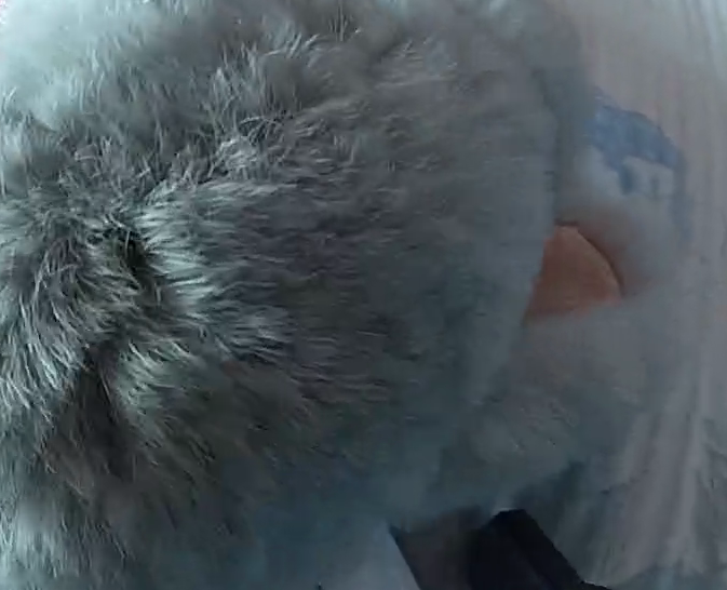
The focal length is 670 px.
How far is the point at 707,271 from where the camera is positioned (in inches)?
5.65

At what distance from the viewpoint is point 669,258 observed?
0.469 ft

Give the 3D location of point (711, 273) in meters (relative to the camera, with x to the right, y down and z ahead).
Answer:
(0.084, -0.005, 0.144)

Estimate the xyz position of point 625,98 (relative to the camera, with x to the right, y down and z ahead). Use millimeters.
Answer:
(74, -52, 167)

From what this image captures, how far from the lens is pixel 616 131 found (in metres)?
0.161

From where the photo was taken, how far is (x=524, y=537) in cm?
9.8

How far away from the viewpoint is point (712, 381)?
129 mm

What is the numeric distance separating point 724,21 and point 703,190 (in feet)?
0.328

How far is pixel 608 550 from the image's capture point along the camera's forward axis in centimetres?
10.8

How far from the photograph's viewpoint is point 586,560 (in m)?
0.107

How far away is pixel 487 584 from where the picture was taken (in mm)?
99

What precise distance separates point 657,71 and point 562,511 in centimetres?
13.3

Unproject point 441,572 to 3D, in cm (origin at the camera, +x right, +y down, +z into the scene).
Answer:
(1.5, 4.6, 10.5)

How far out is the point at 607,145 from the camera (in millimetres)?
158
